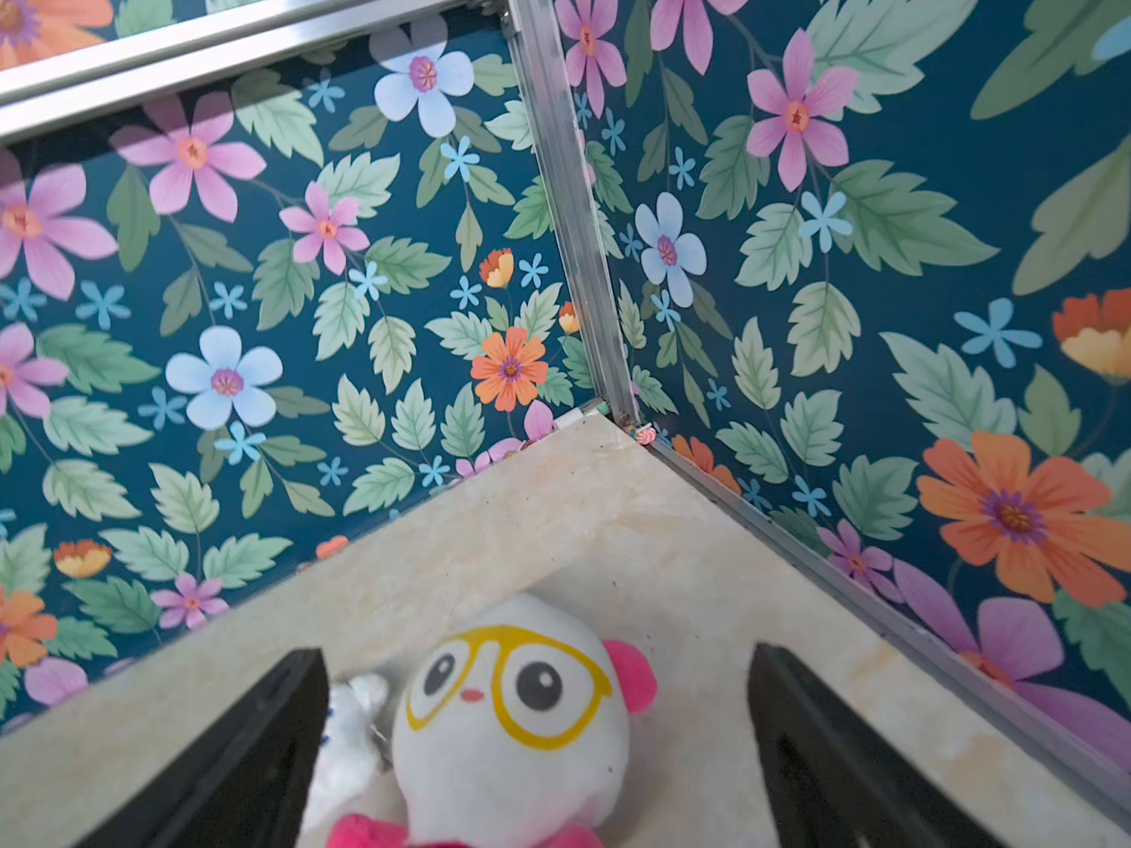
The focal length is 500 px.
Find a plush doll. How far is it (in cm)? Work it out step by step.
Position in the image: (523, 697)
Endpoints: (399, 706), (610, 811)
Apparent size = √((610 − 399)² + (811 − 706)²) = 236 px
Physical size ≈ 10.9 cm
Distance = focal length × physical size / apparent size = 500 × 10.9 / 236 = 23.1 cm
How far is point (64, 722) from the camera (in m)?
0.418
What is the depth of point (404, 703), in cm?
26.0
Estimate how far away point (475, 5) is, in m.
0.401
